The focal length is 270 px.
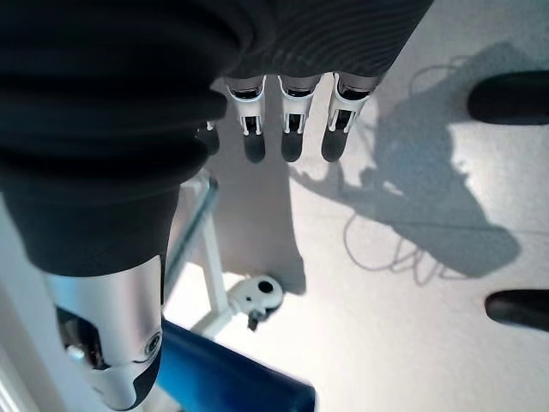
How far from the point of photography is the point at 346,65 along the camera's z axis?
0.290ft

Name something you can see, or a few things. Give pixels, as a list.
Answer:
- blue handle [232, 378]

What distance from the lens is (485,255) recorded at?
1.523 ft

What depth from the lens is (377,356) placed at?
63.3 cm

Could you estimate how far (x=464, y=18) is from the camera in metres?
0.38

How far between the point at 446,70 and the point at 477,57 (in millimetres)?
39

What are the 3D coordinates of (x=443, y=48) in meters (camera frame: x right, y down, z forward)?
(0.270, -0.254, 0.405)

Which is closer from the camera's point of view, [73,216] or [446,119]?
[73,216]

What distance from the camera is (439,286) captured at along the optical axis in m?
0.52

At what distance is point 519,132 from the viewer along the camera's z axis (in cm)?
39.3

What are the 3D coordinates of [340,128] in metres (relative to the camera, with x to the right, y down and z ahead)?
(0.049, -0.057, 0.170)

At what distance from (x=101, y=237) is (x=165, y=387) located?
58mm

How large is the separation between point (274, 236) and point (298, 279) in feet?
0.40

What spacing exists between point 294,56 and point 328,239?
0.55m

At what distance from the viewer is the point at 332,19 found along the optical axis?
0.07 m

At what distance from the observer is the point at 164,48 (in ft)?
0.17

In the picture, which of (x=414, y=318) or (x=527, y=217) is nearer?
(x=527, y=217)

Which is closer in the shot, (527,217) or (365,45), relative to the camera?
(365,45)
